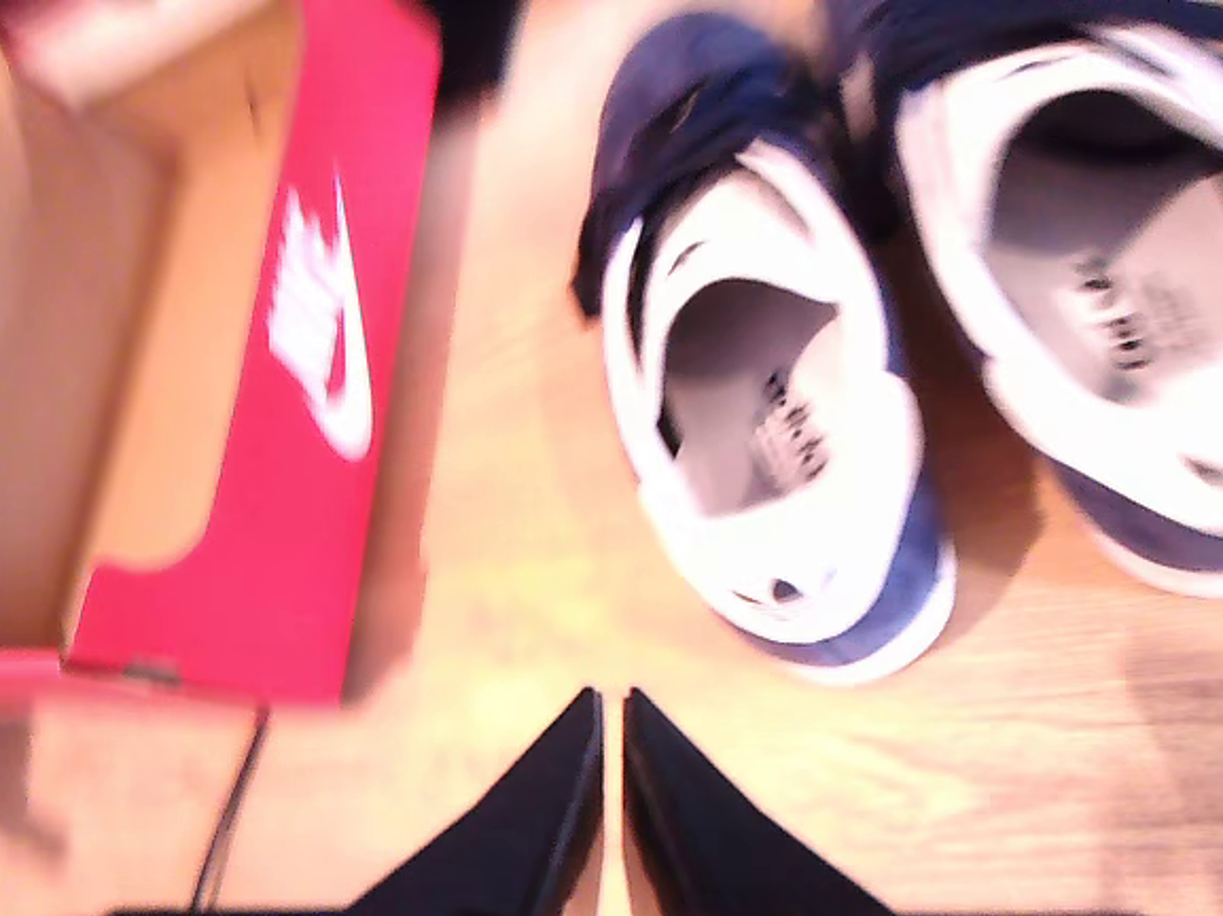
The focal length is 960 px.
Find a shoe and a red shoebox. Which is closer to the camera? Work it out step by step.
Shoe: at (764, 403), depth ≈ 28.2 cm
Red shoebox: at (155, 295), depth ≈ 54.1 cm
Depths: 28.2 < 54.1
Closer to the camera: shoe
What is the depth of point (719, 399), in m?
0.283
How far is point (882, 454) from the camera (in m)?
0.228
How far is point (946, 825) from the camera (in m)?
0.267
